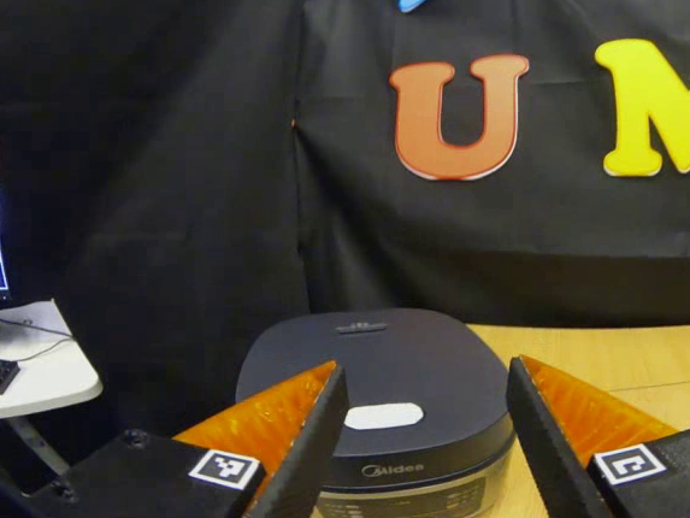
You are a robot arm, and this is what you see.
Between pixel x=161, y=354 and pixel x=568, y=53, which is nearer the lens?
pixel x=568, y=53
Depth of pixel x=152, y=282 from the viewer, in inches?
33.7 in
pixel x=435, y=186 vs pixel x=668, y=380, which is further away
pixel x=435, y=186
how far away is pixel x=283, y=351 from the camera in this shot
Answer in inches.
13.2 in
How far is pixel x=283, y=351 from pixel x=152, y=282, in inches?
26.3 in
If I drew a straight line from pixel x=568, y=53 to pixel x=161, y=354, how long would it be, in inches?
48.1 in
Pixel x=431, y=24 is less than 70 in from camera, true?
yes
